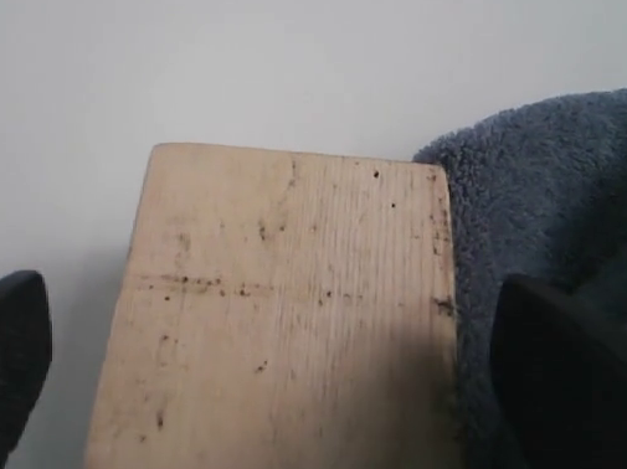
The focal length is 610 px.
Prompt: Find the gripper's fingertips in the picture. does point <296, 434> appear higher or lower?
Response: Lower.

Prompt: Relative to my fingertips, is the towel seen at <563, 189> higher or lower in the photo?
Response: Higher.

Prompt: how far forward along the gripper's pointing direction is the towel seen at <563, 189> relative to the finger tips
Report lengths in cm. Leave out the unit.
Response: 6.1

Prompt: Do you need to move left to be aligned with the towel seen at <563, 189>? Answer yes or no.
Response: No.

